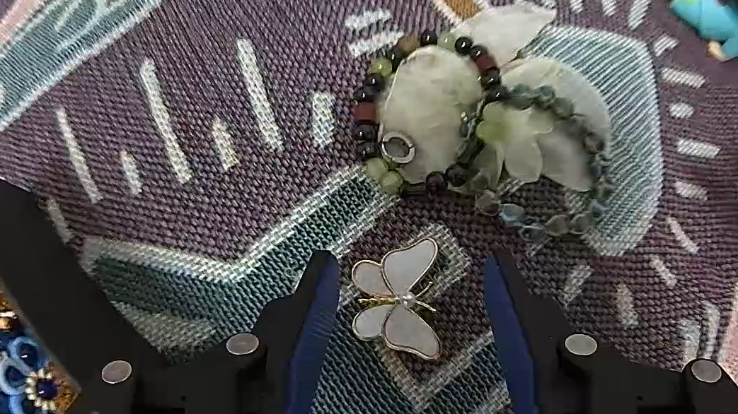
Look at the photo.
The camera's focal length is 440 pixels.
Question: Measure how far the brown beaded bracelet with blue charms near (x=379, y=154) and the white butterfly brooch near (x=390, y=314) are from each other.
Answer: 5.7 centimetres

